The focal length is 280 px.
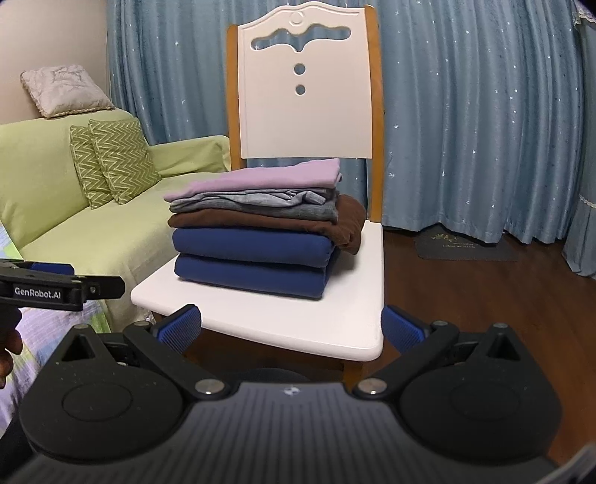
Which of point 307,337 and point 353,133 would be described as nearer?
point 307,337

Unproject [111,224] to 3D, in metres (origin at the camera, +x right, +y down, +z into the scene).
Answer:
(-0.579, -0.071, 0.742)

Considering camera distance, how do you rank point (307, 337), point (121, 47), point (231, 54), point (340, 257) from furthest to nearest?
point (121, 47), point (231, 54), point (340, 257), point (307, 337)

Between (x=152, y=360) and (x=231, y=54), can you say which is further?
(x=231, y=54)

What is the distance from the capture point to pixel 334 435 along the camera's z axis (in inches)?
1.71

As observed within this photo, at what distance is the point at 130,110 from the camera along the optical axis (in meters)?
1.239

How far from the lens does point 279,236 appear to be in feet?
1.100

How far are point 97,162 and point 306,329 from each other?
111.1 centimetres

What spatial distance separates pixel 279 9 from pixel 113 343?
736mm

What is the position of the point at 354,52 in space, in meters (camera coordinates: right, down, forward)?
(0.152, -0.506, 0.585)

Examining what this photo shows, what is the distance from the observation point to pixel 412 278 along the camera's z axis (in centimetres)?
108.0

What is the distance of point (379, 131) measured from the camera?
2.231ft

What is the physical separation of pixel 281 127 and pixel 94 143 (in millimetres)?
758

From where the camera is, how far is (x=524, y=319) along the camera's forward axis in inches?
29.47

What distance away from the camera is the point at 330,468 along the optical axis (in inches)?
1.40

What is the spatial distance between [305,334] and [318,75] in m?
0.634

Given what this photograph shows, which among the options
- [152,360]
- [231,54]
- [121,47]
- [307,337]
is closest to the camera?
[152,360]

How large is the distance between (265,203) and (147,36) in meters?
1.560

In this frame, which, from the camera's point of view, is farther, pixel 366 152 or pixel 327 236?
pixel 366 152

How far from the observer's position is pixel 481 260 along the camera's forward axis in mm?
1118

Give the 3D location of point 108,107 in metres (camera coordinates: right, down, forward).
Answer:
(-0.947, -0.709, 1.047)

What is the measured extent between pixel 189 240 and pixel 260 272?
112mm

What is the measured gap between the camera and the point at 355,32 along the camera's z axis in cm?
54.5
